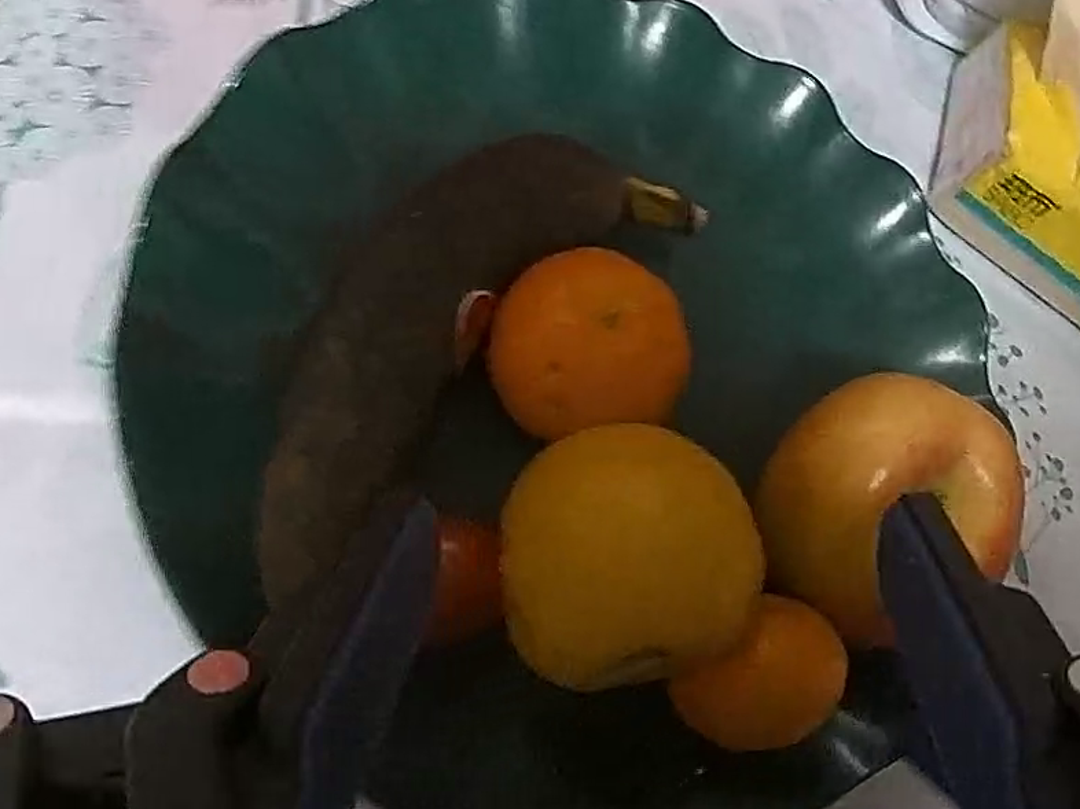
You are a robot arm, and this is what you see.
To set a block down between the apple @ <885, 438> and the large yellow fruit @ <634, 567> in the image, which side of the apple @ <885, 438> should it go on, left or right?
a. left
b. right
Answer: a
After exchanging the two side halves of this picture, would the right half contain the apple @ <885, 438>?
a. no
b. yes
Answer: a
